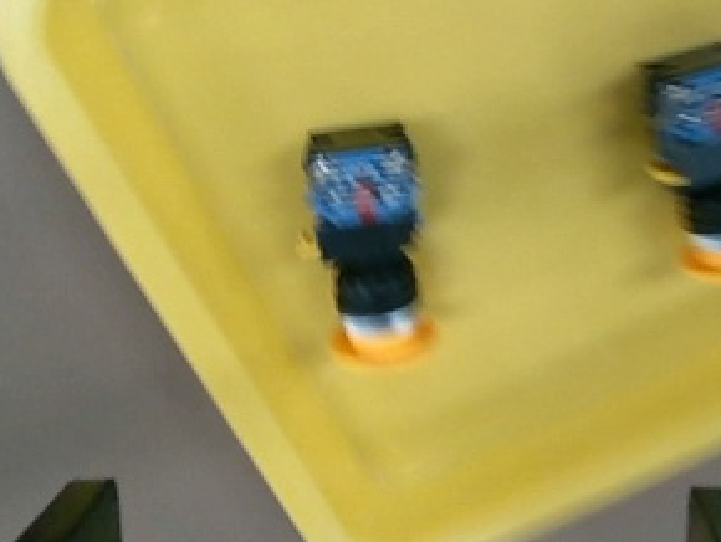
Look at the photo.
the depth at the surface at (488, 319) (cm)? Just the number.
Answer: 36.1
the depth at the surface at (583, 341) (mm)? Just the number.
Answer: 367
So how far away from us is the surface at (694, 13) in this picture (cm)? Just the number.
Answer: 31.3
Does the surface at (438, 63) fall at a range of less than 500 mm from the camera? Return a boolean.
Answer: True
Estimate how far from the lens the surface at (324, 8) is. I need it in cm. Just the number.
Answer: 30.9
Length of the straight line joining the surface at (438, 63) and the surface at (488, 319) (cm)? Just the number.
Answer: 10.0
